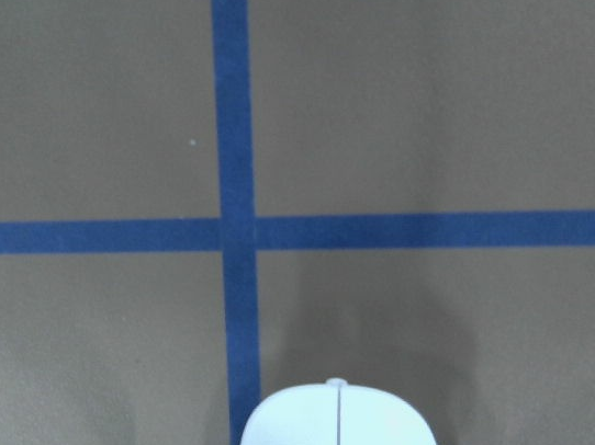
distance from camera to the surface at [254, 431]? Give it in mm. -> The depth is 136 millimeters.
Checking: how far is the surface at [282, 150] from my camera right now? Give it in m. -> 0.149 meters.
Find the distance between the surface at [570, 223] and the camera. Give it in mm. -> Depth: 146 millimeters.
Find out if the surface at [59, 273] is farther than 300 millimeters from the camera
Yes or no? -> no
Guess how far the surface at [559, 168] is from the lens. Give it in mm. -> Somewhere near 145 millimeters.
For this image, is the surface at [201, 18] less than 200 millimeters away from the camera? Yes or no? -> yes
